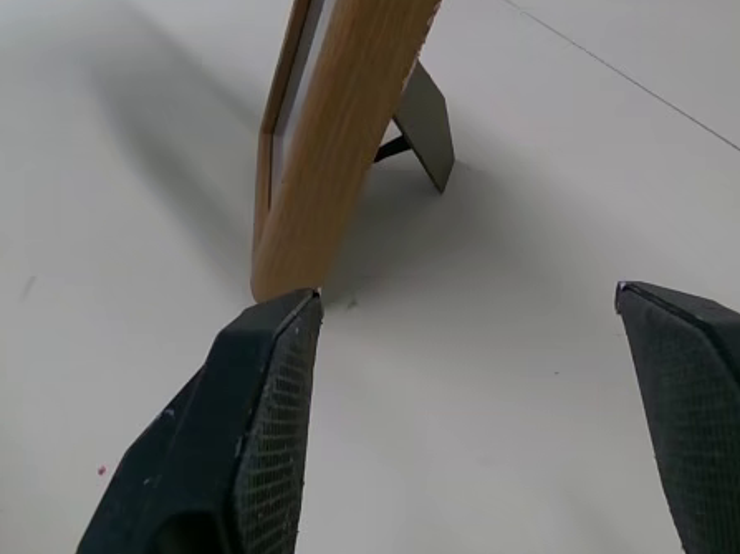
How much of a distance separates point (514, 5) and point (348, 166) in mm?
271

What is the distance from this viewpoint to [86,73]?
0.411 meters

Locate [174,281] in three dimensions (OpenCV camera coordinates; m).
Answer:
(-0.086, 0.002, 0.296)

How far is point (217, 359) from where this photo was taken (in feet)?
0.241

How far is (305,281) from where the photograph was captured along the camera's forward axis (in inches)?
9.71

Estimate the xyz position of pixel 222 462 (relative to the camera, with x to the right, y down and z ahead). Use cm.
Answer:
(-1.4, 1.7, 6.2)

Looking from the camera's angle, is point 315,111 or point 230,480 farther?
point 315,111

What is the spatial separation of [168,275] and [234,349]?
0.774 feet

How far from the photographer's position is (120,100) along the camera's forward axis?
0.391m

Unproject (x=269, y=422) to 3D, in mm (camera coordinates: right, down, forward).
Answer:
(-10, 15, 70)

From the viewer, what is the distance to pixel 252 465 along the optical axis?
0.212 ft

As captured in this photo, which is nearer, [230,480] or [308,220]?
[230,480]

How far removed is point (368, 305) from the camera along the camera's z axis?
0.900 feet

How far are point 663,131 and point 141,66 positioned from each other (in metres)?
0.316

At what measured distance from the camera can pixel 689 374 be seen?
0.251ft

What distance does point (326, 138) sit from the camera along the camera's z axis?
210 millimetres

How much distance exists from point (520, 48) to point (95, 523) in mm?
387

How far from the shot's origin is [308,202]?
229mm

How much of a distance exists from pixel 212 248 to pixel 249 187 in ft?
0.137

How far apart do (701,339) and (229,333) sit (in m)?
0.055
